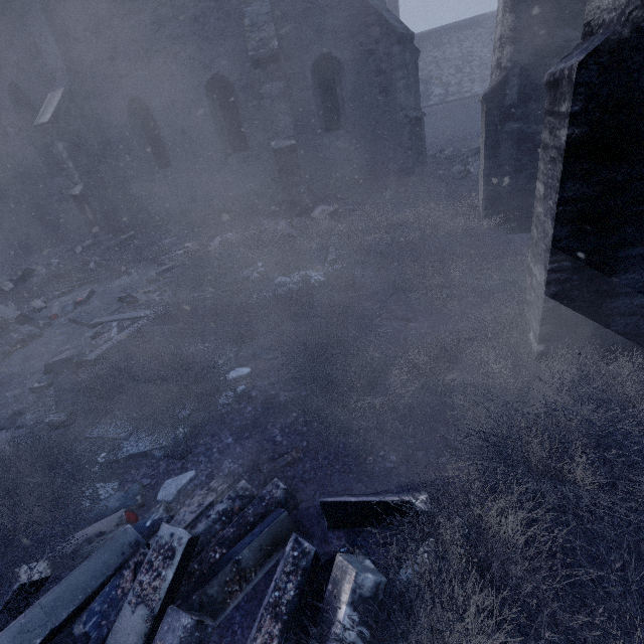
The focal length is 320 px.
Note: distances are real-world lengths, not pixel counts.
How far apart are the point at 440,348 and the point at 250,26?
8800mm

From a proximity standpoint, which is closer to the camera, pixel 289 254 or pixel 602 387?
pixel 602 387

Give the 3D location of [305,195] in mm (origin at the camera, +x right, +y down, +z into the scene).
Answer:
(-441, -3355, 8555)

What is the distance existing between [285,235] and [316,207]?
4.14ft

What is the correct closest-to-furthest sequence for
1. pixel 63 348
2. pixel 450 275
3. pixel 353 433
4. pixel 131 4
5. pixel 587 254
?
1. pixel 587 254
2. pixel 353 433
3. pixel 450 275
4. pixel 63 348
5. pixel 131 4

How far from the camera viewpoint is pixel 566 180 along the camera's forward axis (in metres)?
1.90

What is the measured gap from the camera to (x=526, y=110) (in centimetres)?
503

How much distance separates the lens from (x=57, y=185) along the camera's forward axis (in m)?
11.6

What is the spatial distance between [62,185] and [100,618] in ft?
46.9

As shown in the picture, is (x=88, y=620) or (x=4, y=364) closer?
(x=88, y=620)

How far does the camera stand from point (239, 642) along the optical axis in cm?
170

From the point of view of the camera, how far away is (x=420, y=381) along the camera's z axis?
271cm

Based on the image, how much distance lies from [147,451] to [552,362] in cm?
341

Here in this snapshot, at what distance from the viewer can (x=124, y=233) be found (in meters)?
11.0

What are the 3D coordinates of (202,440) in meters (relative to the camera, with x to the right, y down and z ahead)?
(-1.11, 1.10, 2.99)

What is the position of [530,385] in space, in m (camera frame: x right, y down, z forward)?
(1.49, 0.46, 2.30)

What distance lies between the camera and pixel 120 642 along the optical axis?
57.4 inches

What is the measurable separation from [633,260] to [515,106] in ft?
14.4

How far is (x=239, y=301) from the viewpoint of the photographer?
4680mm

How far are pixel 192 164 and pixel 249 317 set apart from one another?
8.14 meters

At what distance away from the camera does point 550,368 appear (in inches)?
91.4

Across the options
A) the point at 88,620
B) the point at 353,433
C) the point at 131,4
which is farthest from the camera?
the point at 131,4

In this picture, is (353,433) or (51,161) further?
(51,161)
